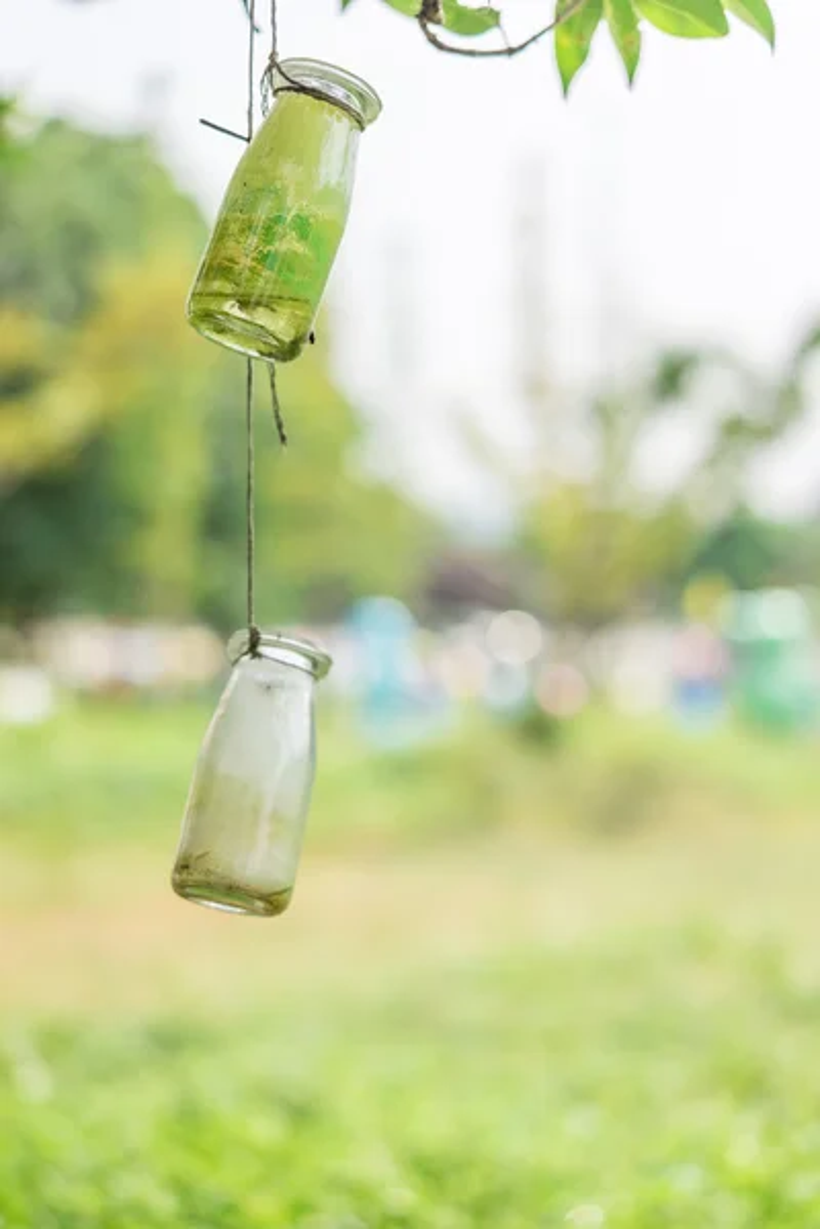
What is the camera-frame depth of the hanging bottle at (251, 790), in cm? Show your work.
Opposite edges: (285, 637), (226, 911)
True size across the view ≈ 11.1 cm
Size in the image = √((285 − 226)² + (911 − 637)²) = 280 px
Focal length ≈ 3630 px
Distance from the camera = focal length × true size / size in the image = 3630 × 11.1 / 280 = 143.9 cm
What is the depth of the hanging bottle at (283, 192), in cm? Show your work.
Opposite edges: (335, 66), (240, 354)
True size across the view ≈ 11.4 cm
Size in the image = √((335 − 240)² + (354 − 66)²) = 303 px
Distance from the camera = focal length × true size / size in the image = 3630 × 11.4 / 303 = 136.6 cm
